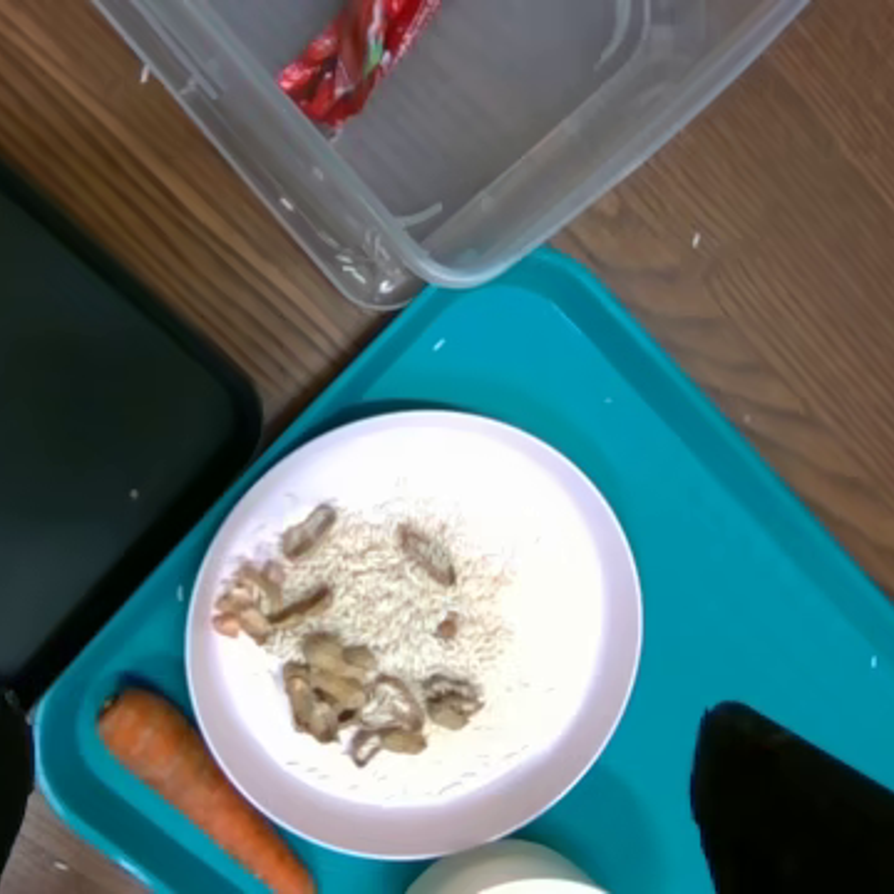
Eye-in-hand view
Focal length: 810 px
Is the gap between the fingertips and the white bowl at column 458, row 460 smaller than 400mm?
Yes

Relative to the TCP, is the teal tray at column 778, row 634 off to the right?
Yes

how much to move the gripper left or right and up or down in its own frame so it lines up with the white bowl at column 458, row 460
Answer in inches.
1.5in right / 3.1in down

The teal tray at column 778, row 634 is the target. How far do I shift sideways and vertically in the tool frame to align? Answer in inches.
7.5in right / 6.6in down

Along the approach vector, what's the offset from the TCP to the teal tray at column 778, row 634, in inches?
8.8in

